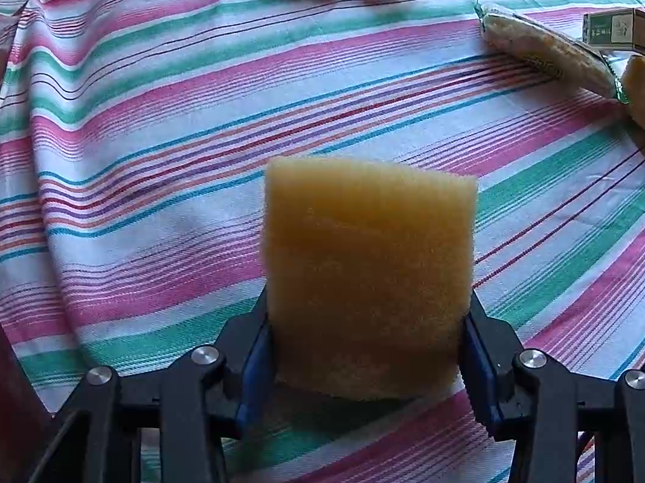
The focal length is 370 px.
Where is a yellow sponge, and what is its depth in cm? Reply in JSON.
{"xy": [370, 273], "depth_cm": 9.1}
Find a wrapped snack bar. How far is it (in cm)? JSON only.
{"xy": [545, 50], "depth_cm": 19.8}
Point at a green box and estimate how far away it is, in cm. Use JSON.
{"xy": [624, 32], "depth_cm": 17.9}
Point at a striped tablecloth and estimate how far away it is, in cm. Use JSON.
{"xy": [159, 140], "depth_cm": 14.7}
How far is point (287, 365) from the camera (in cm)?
9.6
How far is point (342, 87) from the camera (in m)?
0.179
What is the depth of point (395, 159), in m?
0.160
